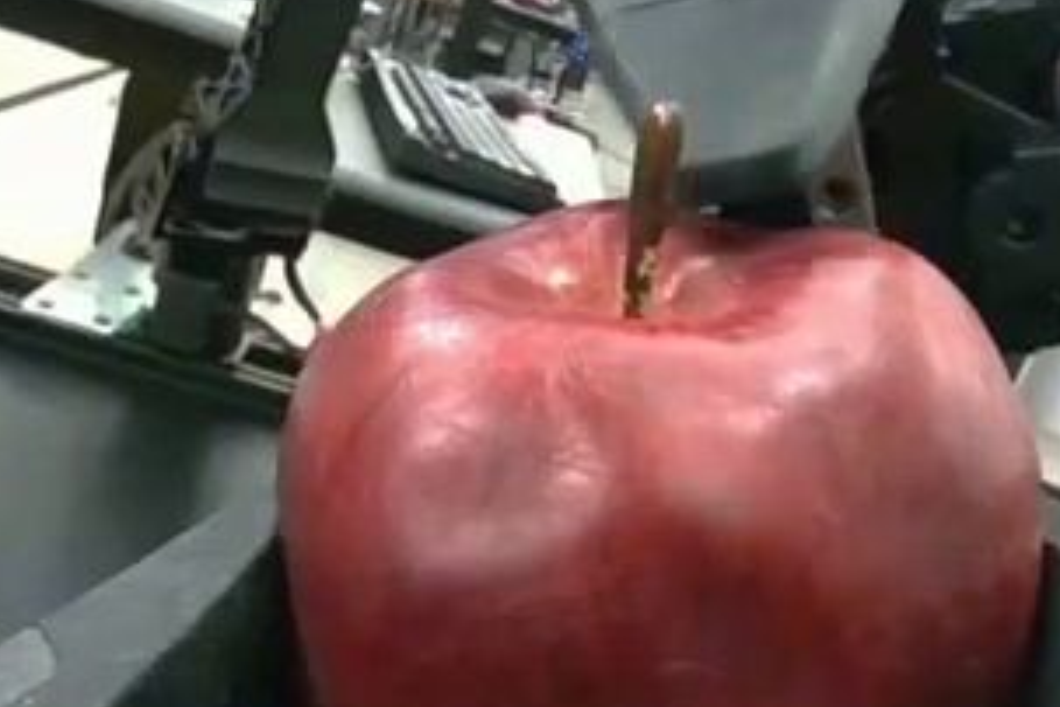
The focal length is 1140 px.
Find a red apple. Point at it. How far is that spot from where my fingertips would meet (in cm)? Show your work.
Where the fingertips would meet: pixel (646, 534), depth ≈ 11.0 cm
Red apple: pixel (659, 530), depth ≈ 7.3 cm
Ahead = object depth - fingertip depth = 7.3 - 11.0 = -3.7 cm
Right of the fingertips ≈ -0.3 cm
Down from the fingertips ≈ -0.7 cm
Distance = √(ahead² + right² + down²) = √((-3.7)² + (-0.3)² + (-0.7)²) = 3.8 cm
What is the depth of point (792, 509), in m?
0.07
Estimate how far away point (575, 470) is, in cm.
7.5
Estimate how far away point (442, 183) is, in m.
1.01
